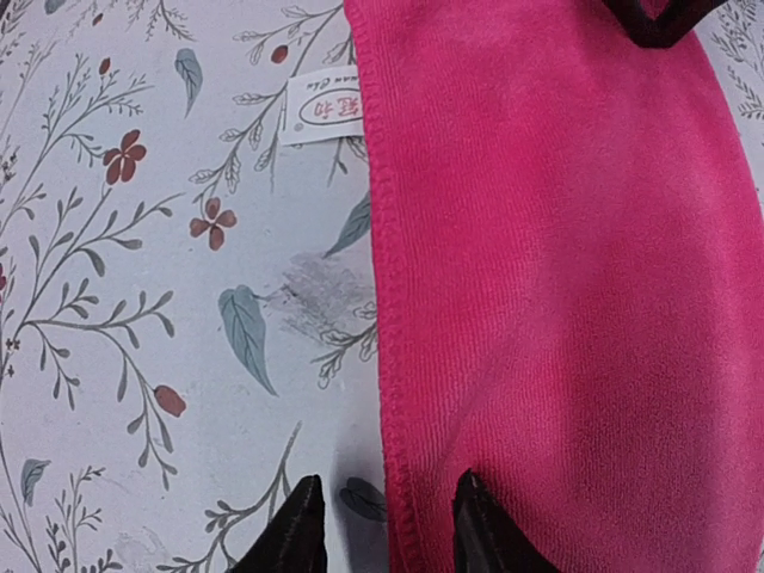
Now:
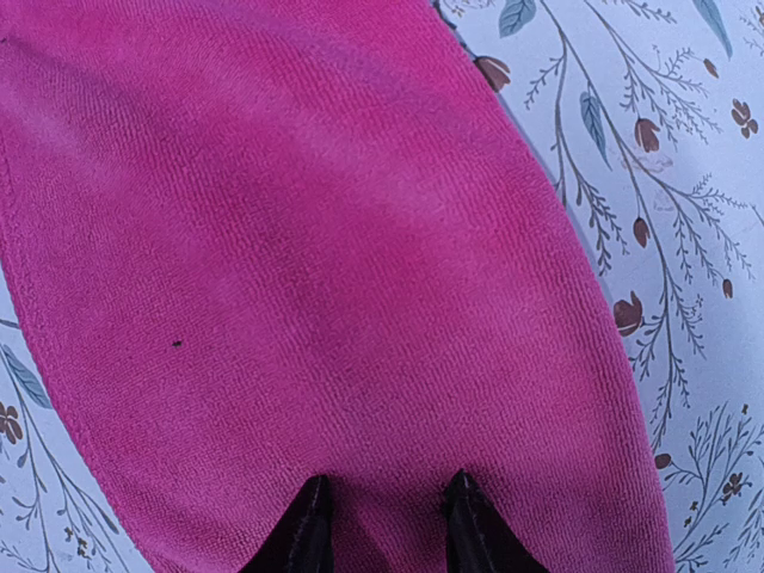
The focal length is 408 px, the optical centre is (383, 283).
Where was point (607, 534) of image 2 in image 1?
out of view
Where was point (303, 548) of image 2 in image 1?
on the gripper
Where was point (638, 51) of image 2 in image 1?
out of view
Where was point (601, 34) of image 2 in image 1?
out of view
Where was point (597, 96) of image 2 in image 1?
out of view
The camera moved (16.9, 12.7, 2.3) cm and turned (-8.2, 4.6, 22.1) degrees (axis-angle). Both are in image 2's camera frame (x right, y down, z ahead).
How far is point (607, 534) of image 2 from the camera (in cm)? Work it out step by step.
In image 1: out of view, so can't triangulate
Depth ≈ 9.8 cm
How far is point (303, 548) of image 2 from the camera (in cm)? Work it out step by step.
In image 1: it moves with the camera, so can't triangulate
Depth ≈ 6.5 cm
